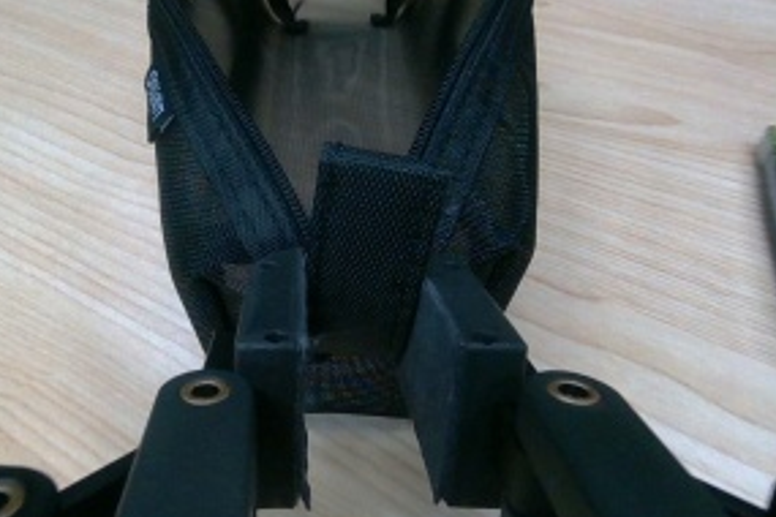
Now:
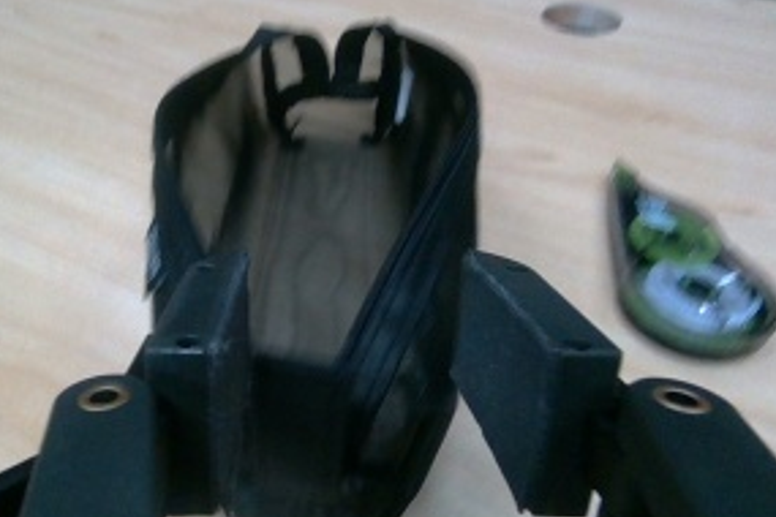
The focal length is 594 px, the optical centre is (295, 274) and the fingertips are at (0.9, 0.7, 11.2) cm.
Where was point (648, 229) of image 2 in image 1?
out of view
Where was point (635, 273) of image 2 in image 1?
out of view
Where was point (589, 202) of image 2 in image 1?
[732, 182]
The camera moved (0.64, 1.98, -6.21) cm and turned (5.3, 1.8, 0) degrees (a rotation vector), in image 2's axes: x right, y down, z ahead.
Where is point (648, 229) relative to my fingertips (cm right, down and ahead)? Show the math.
Same point in image 1: out of view, so can't triangulate
Depth by eye ~ 22.9 cm
Right of the camera = (x - centre x) * depth / focal length = (648 - 295) * 22.9 / 594 = 13.6 cm
Down from the camera = (y - centre y) * depth / focal length = (229 - 274) * 22.9 / 594 = -1.7 cm
From the fingertips = (right, down, depth) - fingertips = (13.6, -1.7, 22.9) - (0.9, 0.7, 11.2) = (12.7, -2.4, 11.7) cm
Between the fingers? no
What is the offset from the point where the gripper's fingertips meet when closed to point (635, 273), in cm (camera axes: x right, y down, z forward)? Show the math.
Same point in image 1: out of view, so can't triangulate
Depth by eye ~ 21.8 cm
Right of the camera = (x - centre x) * depth / focal length = (635 - 295) * 21.8 / 594 = 12.5 cm
Down from the camera = (y - centre y) * depth / focal length = (273 - 274) * 21.8 / 594 = 0.0 cm
From the fingertips = (right, down, depth) - fingertips = (12.5, 0.0, 21.8) - (0.9, 0.7, 11.2) = (11.6, -0.7, 10.6) cm
Between the fingers? no
